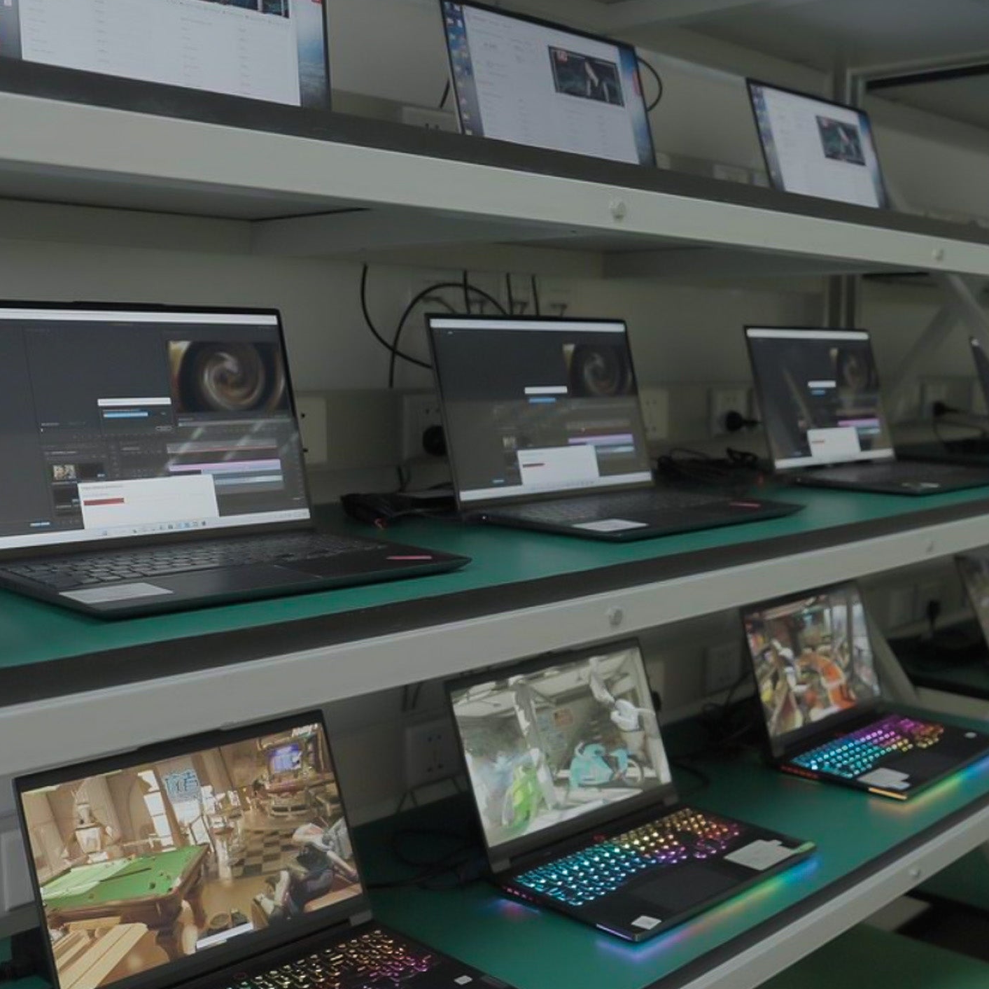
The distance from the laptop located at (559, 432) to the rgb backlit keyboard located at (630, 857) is 0.50 metres.
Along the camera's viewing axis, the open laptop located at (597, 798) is 2.02 metres out.
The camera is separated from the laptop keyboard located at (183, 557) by 1.62 metres.
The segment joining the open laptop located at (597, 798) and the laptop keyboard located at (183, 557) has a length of 0.62 metres.
